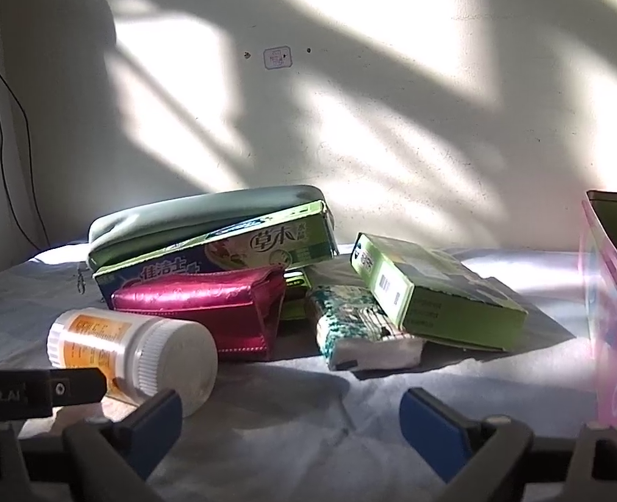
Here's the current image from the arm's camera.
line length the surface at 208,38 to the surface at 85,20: 245 millimeters
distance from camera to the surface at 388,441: 188 millimeters
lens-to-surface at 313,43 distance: 455 millimeters
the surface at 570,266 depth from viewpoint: 367 millimeters
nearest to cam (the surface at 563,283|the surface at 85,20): the surface at 563,283
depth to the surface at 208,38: 502 millimeters
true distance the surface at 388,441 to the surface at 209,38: 492 millimeters
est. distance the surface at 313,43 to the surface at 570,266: 343 millimeters
